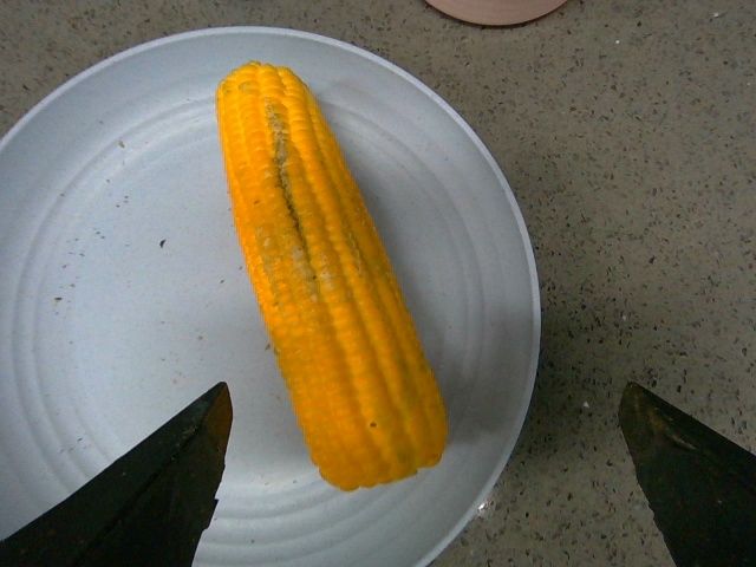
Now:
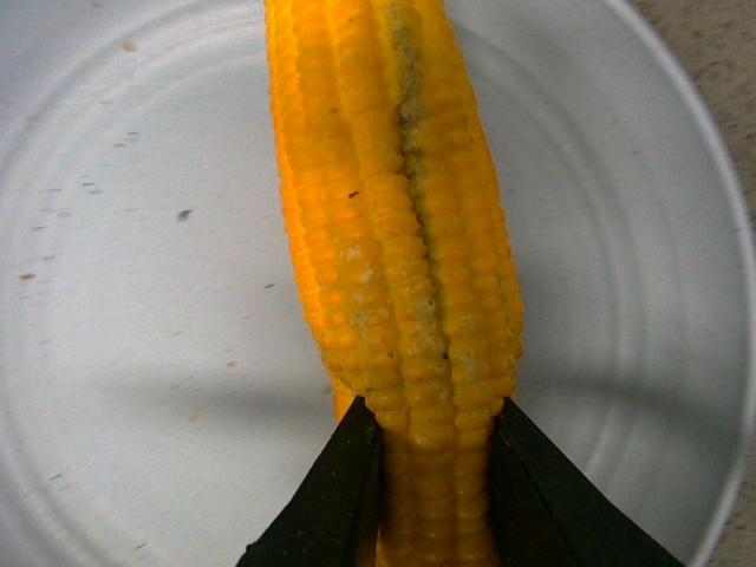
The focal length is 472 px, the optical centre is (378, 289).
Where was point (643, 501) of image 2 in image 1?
[498, 389]
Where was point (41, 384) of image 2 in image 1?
[69, 372]
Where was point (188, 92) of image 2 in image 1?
[160, 167]
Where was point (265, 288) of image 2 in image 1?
[219, 283]
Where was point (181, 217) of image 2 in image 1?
[160, 245]
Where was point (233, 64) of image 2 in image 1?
[188, 146]
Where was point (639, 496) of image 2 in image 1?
[496, 387]
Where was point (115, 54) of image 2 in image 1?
[113, 150]
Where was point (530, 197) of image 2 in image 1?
[391, 200]
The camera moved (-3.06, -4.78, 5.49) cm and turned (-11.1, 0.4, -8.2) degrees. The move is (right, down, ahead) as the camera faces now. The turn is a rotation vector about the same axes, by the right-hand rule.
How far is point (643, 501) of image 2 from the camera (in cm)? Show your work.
Same point in image 1: (498, 389)
Lens distortion: small
Without the rotation = (498, 389) rotated by (11.1, -0.4, 8.2) degrees = (483, 312)
Shift in y = 312 − 501 = -189 px
Pixels from centre = 312 − 289 = 23 px
Depth = (focal length × move down − pixels from centre × move ahead) ÷ shift = (472 × (-4.78) − 23 × 5.49) ÷ (-189) = (-2256.16 − 126.27) ÷ (-189) = -2382.43 ÷ (-189) = 12.6 cm
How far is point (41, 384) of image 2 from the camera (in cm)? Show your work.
Same point in image 1: (69, 372)
Lens distortion: small
Without the rotation = (69, 372) rotated by (11.1, -0.4, 8.2) degrees = (64, 235)
Shift in y = 235 − 384 = -149 px
Pixels from centre = 235 − 289 = -54 px
Depth = (focal length × move down − pixels from centre × move ahead) ÷ shift = (472 × (-4.78) − (-54) × 5.49) ÷ (-149) = (-2256.16 − (-296.46)) ÷ (-149) = -1959.7 ÷ (-149) = 13.2 cm
